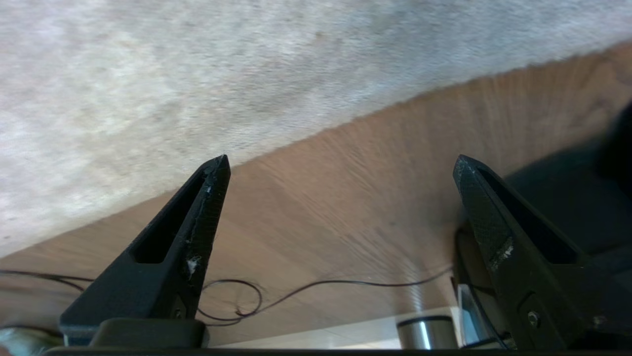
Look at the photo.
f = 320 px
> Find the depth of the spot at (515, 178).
approx. 18.2 inches
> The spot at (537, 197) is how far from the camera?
approx. 16.9 inches
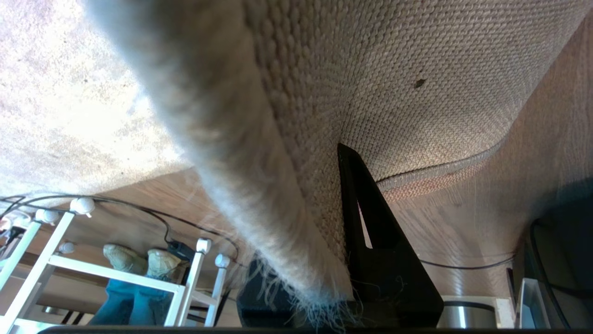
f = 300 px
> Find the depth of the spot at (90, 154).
approx. 20.4 inches
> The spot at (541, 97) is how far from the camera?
approx. 11.1 inches
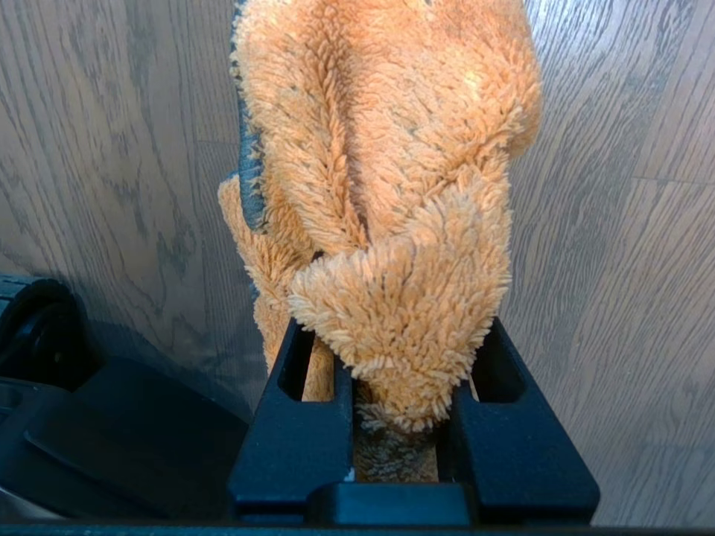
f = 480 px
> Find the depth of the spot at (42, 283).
approx. 17.0 inches
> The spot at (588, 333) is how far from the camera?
approx. 17.0 inches
